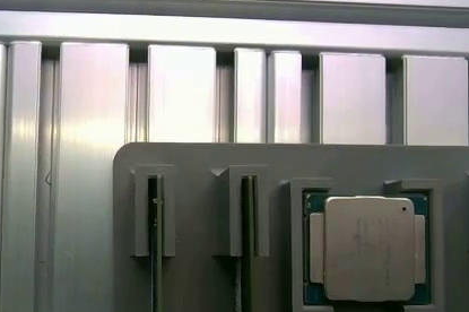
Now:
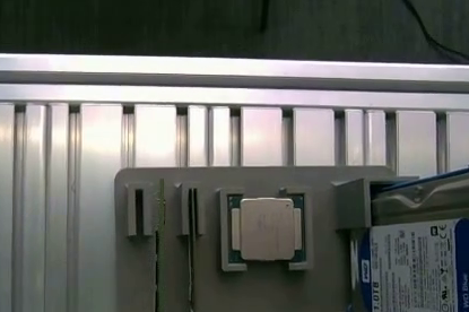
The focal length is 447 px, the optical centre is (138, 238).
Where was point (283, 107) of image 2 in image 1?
[387, 54]
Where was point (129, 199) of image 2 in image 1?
[137, 193]
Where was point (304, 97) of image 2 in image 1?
[422, 38]
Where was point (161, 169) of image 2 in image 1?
[189, 145]
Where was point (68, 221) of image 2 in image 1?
[38, 230]
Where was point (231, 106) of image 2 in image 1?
[303, 51]
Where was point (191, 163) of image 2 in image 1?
[238, 138]
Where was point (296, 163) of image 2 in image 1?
[408, 141]
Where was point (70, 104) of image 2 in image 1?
[44, 43]
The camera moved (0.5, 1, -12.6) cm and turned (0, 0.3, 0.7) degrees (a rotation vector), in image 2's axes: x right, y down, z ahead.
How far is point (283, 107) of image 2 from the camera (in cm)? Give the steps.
In image 1: (387, 54)
Lens distortion: small
Without the rotation = (387, 54) rotated by (0, -0.3, -0.7) degrees = (382, 52)
Shift in x = 382 - 283 = 99 px
Pixels from centre = 382 - 138 = 244 px
Depth = (focal length * move right - pixels from centre * move ahead) / shift = (447 * 0.5 - 244 * (-12.6)) / 99 = (223.5 - (-3074.4)) / 99 = 3297.9 / 99 = 33.3 cm
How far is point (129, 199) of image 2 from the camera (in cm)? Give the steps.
In image 1: (137, 193)
Lens distortion: small
Without the rotation = (137, 193) rotated by (0, -0.3, -0.7) degrees = (134, 193)
Shift in y = 193 - 199 = -6 px, too small to triangulate
Depth ~ 30.0 cm
